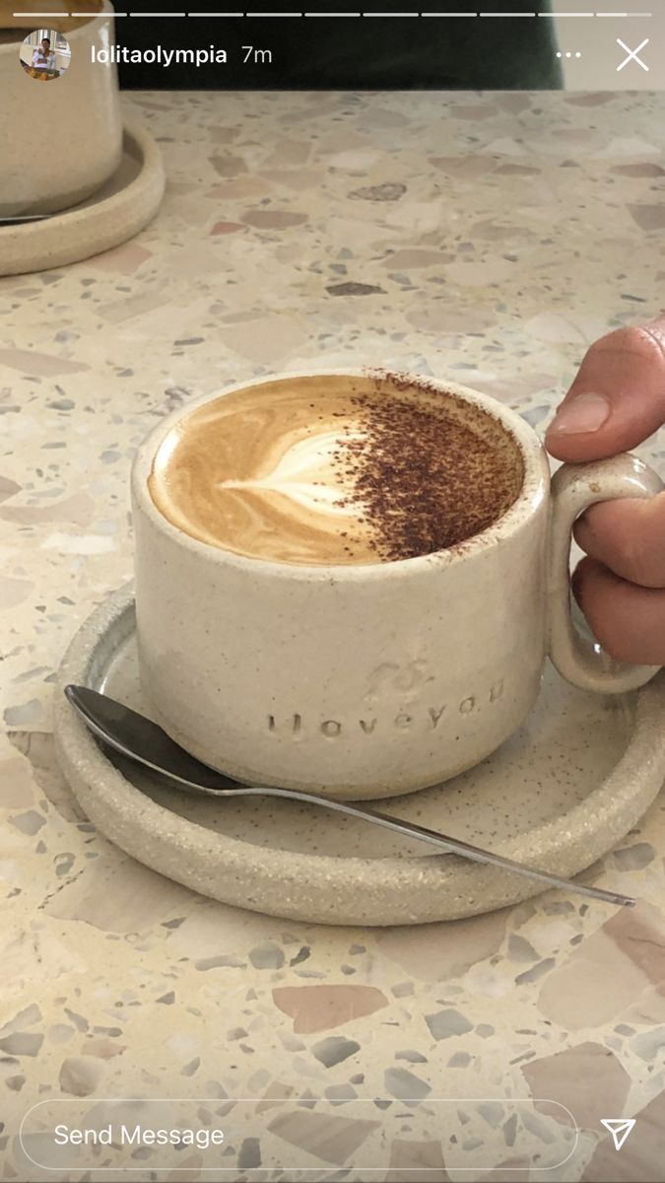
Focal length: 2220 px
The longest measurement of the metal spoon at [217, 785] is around 13.2 centimeters.
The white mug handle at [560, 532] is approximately 2.8 centimeters in width.
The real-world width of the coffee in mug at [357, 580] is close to 9.0 centimeters.
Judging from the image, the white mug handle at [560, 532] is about 4.9 centimeters long.
